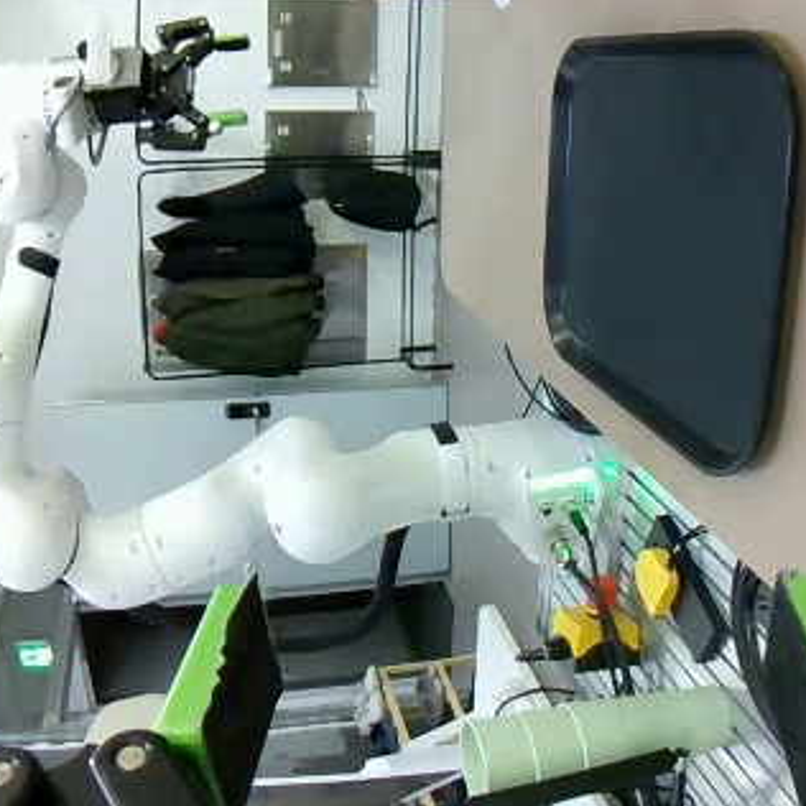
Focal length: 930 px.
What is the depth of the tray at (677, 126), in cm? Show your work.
True span ≈ 26.5 cm
Edge pixels: (659, 434), (680, 34)
Span in pixels = √((680 − 659)² + (434 − 34)²) = 401 px
Distance = focal length × true span ÷ span in pixels = 930 × 26.5 ÷ 401 = 61.5 cm
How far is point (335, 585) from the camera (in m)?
4.62
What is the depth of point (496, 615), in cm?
137.6
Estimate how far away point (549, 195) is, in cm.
78.0
